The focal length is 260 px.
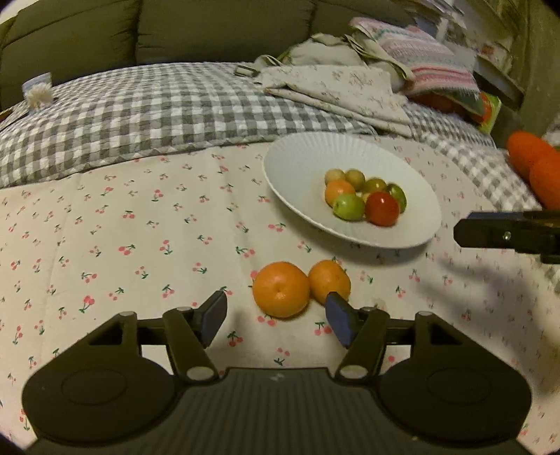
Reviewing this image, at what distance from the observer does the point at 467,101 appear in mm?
549

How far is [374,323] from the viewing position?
8.9 centimetres

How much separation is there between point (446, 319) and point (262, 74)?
1.702ft

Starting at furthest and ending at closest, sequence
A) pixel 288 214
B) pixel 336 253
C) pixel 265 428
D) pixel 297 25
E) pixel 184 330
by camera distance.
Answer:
pixel 297 25 > pixel 288 214 > pixel 336 253 > pixel 184 330 > pixel 265 428

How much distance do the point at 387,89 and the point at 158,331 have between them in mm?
642

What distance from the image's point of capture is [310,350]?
178 millimetres

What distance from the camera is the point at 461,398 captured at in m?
0.04

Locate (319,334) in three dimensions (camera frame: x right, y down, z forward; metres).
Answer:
(0.033, 0.076, 0.188)

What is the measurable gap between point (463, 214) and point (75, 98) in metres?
0.70

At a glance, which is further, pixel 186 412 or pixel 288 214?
pixel 288 214

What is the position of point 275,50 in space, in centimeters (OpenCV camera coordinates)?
(-0.3, -59.6, 68.8)

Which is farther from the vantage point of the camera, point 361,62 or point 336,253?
point 361,62

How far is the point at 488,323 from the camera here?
0.654 feet

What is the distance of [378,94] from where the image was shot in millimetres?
496

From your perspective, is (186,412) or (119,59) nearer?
(186,412)

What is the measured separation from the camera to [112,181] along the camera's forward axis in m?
0.29

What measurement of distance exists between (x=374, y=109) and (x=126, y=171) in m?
0.46

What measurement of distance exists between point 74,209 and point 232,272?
221 millimetres

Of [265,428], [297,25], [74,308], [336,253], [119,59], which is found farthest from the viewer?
[297,25]

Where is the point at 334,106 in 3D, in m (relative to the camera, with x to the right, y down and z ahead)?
(0.102, -0.227, 0.415)

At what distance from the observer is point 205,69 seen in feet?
1.91

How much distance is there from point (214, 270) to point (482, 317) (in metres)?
0.28

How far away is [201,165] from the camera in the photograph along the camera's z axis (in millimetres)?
319
